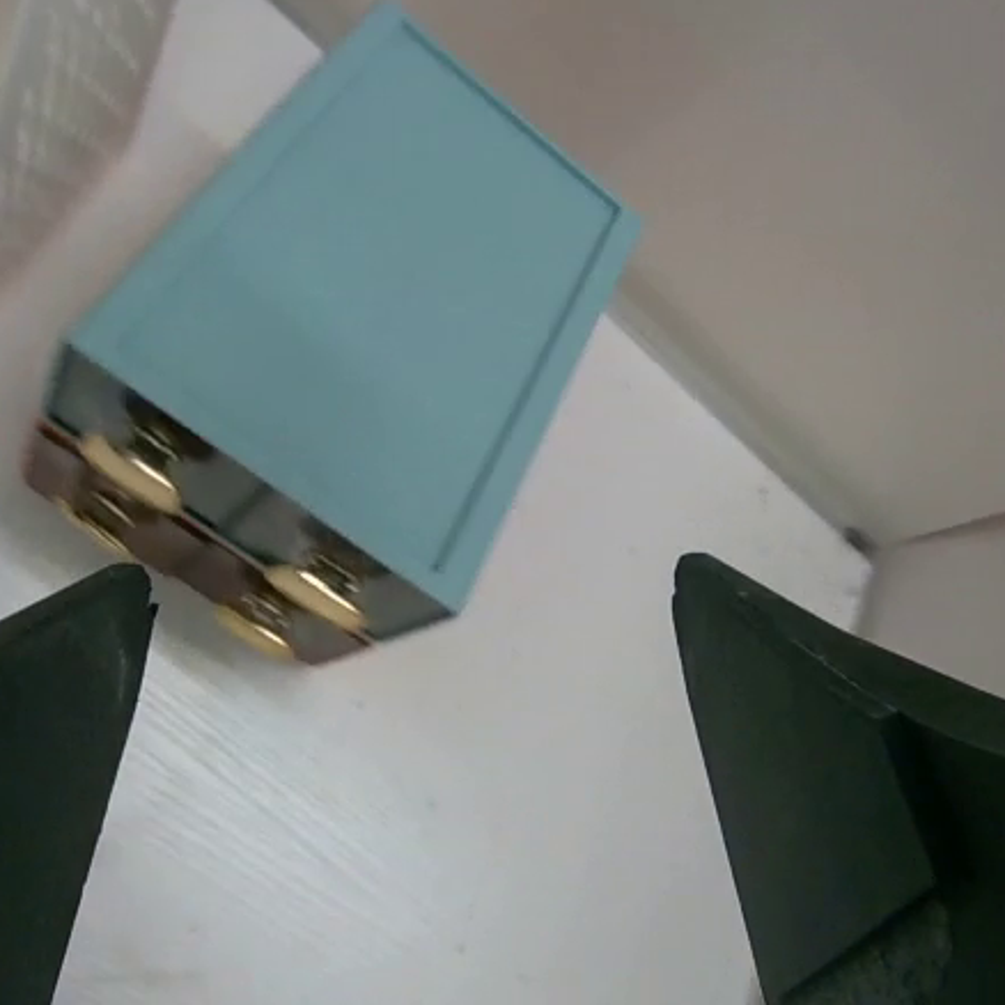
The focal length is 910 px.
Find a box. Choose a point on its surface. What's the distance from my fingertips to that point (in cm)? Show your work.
Where the fingertips would meet: at (410, 578), depth ≈ 14.9 cm
Box: at (359, 274), depth ≈ 35.0 cm
Ahead = object depth − fingertip depth = 35.0 − 14.9 = 20.1 cm
Right of the fingertips ≈ -2.7 cm
Down from the fingertips ≈ -9.1 cm
Straight-line distance = √(ahead² + right² + down²) = √(20.1² + (-2.7)² + (-9.1)²) = 22.2 cm
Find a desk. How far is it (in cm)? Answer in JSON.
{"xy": [462, 824], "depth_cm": 45.2}
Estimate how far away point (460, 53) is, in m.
0.56
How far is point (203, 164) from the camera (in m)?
0.51
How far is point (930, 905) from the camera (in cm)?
7.1
